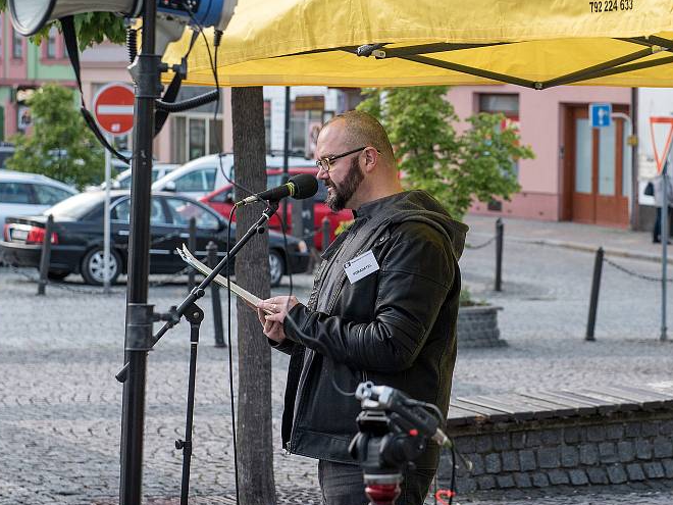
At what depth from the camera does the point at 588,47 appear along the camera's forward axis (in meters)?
7.01

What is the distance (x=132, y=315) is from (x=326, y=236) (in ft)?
53.1

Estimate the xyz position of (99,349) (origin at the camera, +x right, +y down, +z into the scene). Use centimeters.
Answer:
(-221, 90, 1349)

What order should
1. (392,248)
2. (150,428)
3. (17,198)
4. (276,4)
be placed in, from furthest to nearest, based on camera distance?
(17,198) > (150,428) > (276,4) > (392,248)

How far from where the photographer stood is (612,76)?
711cm

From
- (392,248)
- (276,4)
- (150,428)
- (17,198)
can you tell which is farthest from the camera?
(17,198)

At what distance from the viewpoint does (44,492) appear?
294 inches

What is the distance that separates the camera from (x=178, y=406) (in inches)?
406

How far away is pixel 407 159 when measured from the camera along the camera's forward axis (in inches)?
597

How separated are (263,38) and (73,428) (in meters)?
4.60

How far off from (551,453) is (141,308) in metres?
4.24

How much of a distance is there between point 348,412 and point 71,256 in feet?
50.5

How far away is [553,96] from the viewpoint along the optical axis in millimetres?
34340

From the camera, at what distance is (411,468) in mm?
3803

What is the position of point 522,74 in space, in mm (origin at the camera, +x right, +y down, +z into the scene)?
(897, -855, 7016)

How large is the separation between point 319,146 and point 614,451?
4.02 m

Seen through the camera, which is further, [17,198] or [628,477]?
[17,198]

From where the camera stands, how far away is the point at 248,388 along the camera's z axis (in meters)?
7.04

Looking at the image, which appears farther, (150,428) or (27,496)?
(150,428)

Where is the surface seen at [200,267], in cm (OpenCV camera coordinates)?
(-41, 5, 440)

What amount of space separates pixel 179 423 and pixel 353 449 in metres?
6.07

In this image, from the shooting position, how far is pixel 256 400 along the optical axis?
7.03 meters

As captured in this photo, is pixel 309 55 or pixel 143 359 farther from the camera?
pixel 309 55
